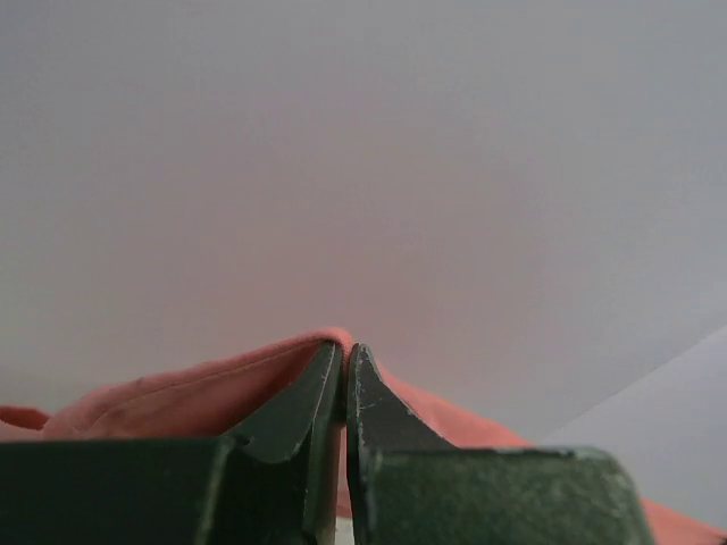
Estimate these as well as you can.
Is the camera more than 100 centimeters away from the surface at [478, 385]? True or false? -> False.
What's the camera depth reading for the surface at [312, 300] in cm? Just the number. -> 49.5
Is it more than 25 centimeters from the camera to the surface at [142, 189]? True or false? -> True.
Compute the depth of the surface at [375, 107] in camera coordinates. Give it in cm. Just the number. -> 36.0
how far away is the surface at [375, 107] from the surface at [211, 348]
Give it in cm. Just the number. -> 32.9
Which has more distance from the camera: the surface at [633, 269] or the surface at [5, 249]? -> surface at [633, 269]
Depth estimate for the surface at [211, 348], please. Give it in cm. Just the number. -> 51.4
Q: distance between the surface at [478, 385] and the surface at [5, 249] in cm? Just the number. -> 63.4
